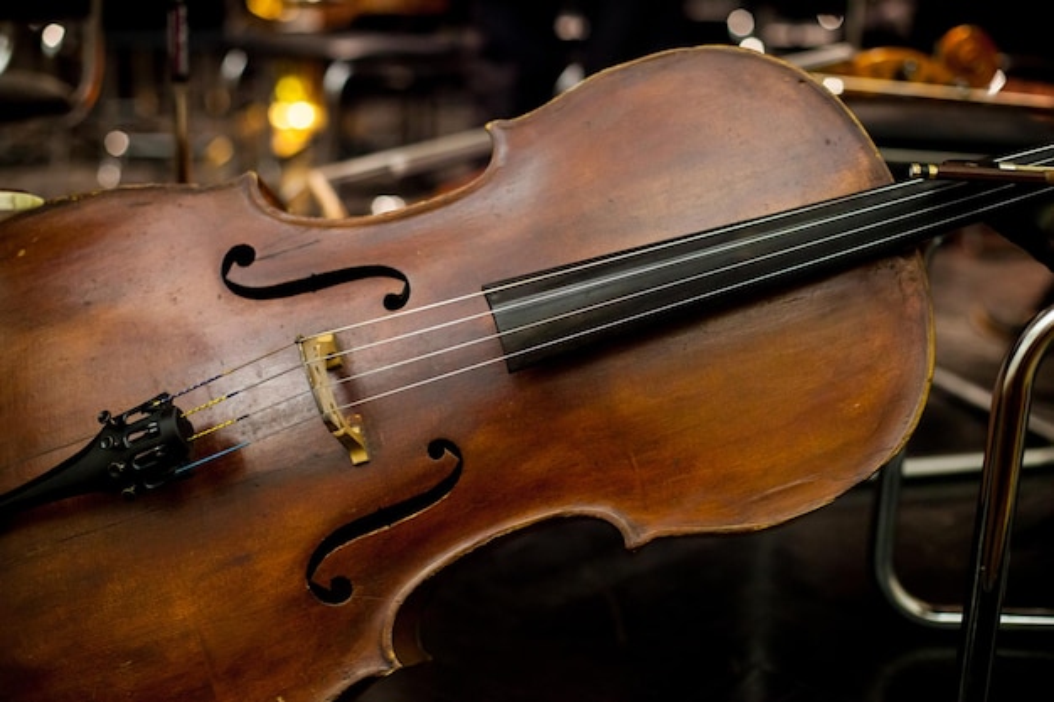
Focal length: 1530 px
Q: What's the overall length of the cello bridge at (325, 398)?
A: 8.9 cm
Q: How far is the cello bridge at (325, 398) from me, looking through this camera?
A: 100.0 cm
